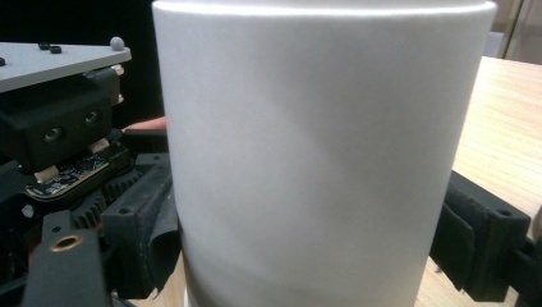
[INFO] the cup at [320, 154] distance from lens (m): 0.045
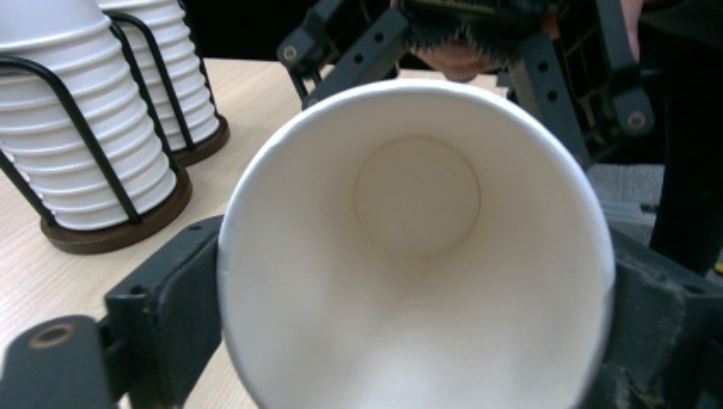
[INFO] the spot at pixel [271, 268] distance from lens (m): 0.087
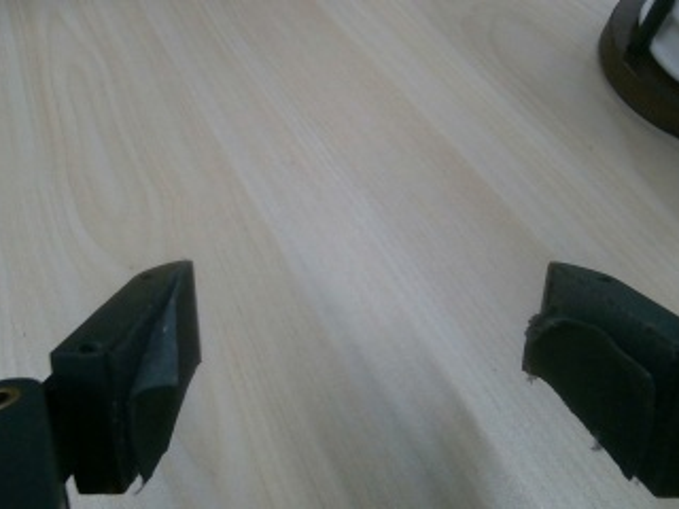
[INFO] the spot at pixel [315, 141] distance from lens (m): 0.189
